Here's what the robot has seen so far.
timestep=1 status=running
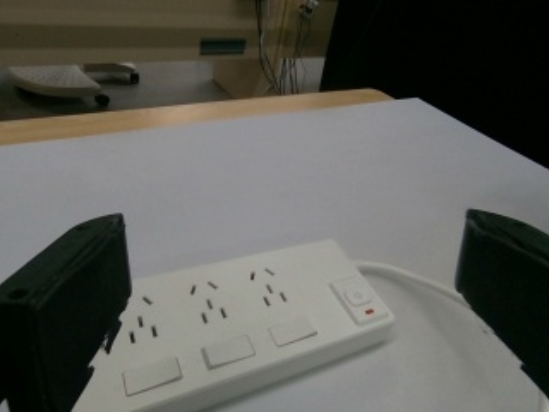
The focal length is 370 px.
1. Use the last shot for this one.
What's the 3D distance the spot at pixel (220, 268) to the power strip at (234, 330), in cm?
Approximately 5 cm.
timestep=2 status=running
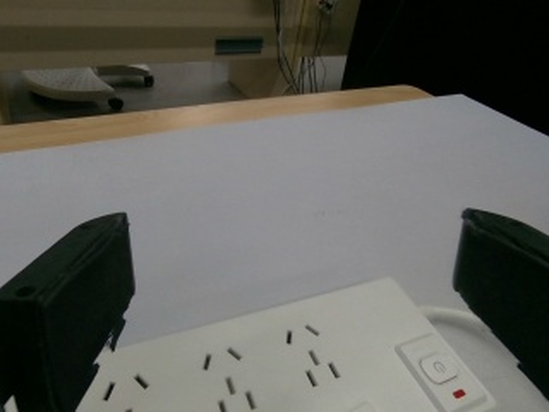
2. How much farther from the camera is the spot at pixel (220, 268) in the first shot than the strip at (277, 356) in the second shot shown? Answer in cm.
8 cm.
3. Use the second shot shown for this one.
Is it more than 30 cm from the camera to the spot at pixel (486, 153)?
Yes.
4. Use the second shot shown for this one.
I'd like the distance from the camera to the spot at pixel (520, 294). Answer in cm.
Approximately 8 cm.
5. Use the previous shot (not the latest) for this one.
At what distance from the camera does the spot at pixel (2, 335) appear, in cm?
Approximately 6 cm.
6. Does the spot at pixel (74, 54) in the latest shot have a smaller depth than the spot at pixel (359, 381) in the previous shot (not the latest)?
No.
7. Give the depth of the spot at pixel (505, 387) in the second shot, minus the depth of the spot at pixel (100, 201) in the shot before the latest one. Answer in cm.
-11 cm.
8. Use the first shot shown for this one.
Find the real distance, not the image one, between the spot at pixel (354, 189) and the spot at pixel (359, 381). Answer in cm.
Approximately 23 cm.
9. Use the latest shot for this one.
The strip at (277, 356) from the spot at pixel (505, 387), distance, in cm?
Approximately 14 cm.
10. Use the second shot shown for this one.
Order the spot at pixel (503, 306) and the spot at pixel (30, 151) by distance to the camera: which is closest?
The spot at pixel (503, 306).
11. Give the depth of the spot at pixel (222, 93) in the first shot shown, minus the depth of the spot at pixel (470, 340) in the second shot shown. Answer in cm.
172 cm.
